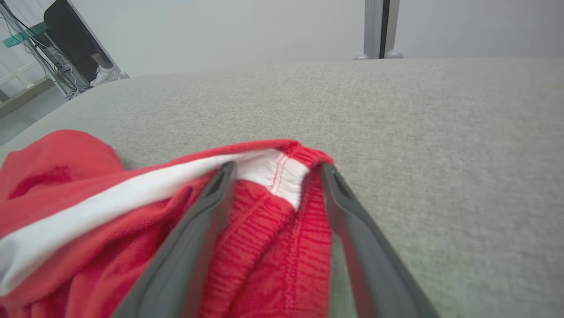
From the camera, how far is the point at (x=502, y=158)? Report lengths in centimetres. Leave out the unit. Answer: 11.5
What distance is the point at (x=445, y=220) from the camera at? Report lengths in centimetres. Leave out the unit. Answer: 10.0
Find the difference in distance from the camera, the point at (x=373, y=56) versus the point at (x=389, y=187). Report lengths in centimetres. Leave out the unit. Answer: 39.5
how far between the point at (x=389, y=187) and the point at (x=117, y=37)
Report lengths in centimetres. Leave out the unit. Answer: 102.7
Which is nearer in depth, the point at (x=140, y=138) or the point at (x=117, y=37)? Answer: point at (x=140, y=138)
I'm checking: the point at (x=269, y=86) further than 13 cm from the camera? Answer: Yes
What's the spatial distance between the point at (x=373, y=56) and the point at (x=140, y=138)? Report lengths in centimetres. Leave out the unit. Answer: 51.8
